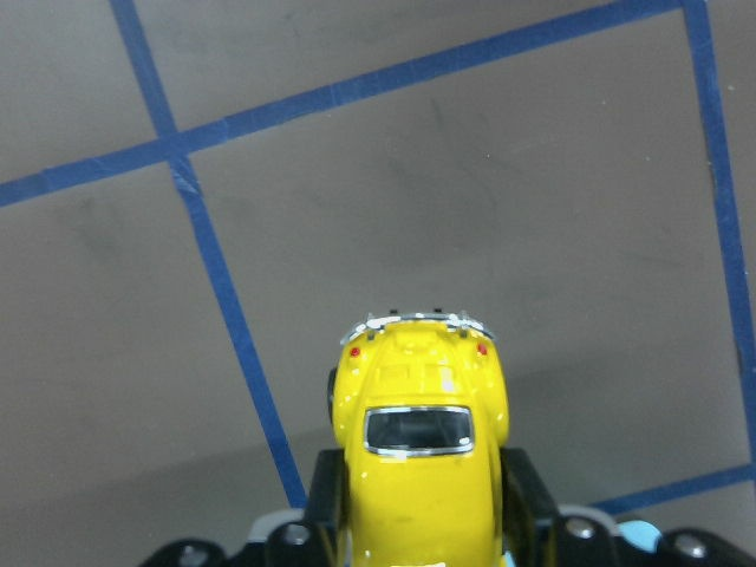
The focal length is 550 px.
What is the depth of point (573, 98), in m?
0.245
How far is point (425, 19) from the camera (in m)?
0.239
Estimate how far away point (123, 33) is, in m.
0.241
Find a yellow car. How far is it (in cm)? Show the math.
Location: (416, 389)
Endpoints: (337, 440), (506, 440)
Size in pixels = 506 - 337 = 169 px
Physical size: about 4.8 cm
Depth = focal length * physical size / size in pixels = 550 * 4.8 / 169 = 15.6 cm
